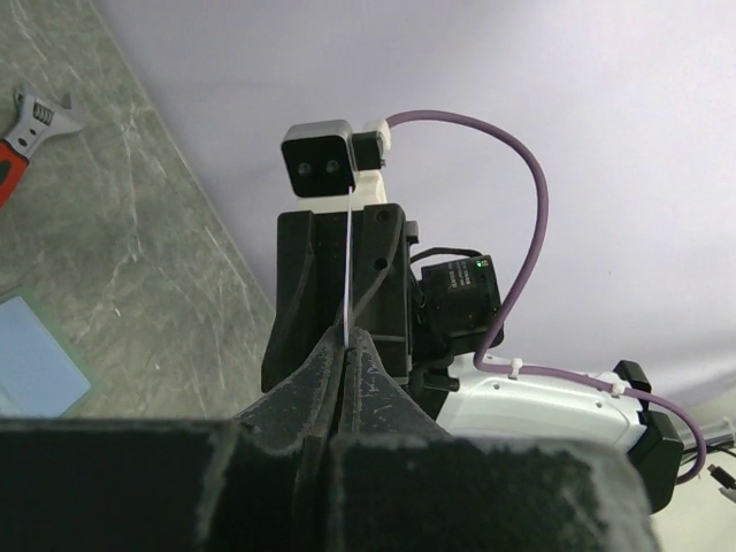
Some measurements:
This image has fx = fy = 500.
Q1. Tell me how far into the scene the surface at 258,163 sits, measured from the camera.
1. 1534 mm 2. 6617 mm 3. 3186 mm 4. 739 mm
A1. 4

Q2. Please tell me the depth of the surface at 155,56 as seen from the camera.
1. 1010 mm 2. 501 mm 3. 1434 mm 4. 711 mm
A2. 4

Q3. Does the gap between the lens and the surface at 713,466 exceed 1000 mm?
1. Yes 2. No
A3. 2

